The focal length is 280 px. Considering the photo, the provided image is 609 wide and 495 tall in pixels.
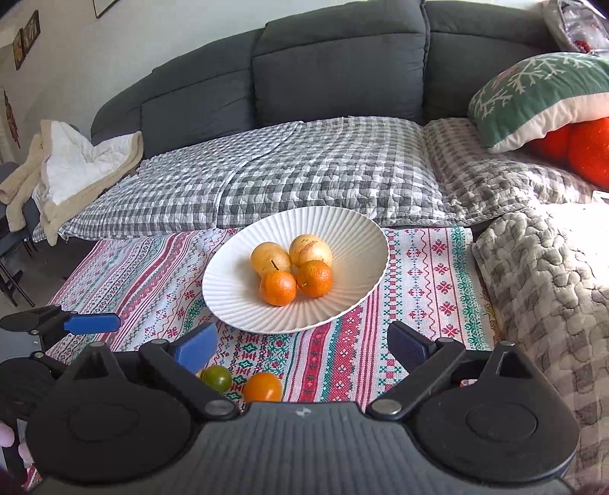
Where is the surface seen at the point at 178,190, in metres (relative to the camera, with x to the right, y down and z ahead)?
(-0.250, -0.138, 0.523)

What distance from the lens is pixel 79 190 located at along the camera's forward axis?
870 mm

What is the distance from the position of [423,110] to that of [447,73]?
0.469ft

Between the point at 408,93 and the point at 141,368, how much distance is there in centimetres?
84.2

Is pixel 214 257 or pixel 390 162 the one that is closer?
pixel 214 257

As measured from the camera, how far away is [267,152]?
601 mm

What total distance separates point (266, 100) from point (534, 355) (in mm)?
955

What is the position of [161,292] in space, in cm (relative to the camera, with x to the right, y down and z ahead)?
(-19.9, 4.7, 36.7)

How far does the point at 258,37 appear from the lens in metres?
0.809

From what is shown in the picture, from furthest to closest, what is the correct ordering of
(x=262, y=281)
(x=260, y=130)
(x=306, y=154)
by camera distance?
(x=260, y=130), (x=306, y=154), (x=262, y=281)

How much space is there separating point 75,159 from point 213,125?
853 millimetres

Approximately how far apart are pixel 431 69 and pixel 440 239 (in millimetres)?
634

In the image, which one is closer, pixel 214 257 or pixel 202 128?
pixel 214 257

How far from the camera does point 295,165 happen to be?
47.9 cm

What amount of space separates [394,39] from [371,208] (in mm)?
615

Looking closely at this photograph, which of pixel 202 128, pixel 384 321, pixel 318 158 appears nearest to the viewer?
pixel 384 321

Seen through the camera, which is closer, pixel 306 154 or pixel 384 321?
pixel 384 321

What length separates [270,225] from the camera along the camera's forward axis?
1.266ft

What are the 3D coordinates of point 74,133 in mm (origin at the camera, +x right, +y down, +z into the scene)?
(-1307, -720, 1104)

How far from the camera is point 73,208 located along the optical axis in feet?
2.650

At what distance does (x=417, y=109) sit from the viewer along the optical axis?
26.95 inches

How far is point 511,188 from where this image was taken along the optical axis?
0.900 feet

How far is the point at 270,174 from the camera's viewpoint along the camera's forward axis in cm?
47.6
